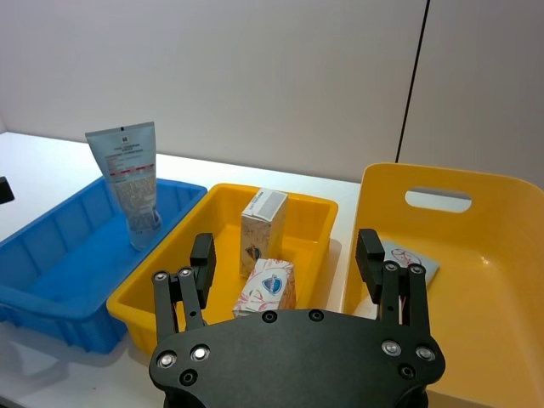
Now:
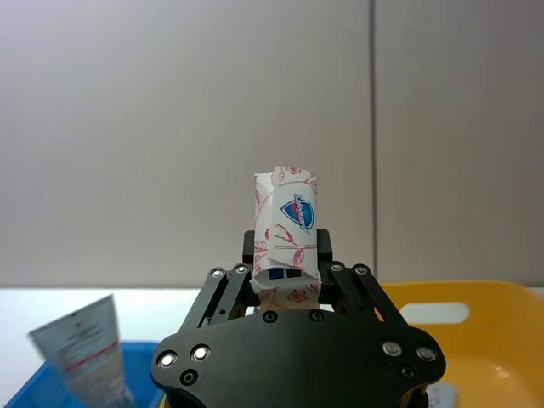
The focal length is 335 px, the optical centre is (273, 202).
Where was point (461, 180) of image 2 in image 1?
[502, 80]
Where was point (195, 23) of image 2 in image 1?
out of view
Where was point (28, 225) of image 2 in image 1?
[85, 82]
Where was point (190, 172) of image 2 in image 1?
[235, 42]
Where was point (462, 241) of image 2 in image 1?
[486, 148]
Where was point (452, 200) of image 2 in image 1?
[487, 101]
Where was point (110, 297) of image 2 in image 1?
[153, 123]
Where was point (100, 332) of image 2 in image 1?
[141, 151]
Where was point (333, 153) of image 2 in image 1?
[376, 36]
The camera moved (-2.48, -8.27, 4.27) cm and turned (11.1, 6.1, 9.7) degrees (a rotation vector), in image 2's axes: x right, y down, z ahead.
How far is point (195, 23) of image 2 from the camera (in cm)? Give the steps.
In image 1: out of view, so can't triangulate
Depth ≈ 42.9 cm
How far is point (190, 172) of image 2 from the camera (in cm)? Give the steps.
In image 1: (235, 42)
Lens distortion: small
With the camera's turn undone = (235, 42) rotated by (-11.1, -6.1, -9.7) degrees = (182, 124)
Disparity in y = 124 − 172 = -48 px
Pixels from centre = 124 − 202 = -78 px
Depth = (focal length × move down − pixels from centre × move ahead) / disparity = (335 × (-8.27) − (-78) × 4.27) / (-48) = (-2770.45 − (-333.06)) / (-48) = -2437.39 / (-48) = 50.8 cm
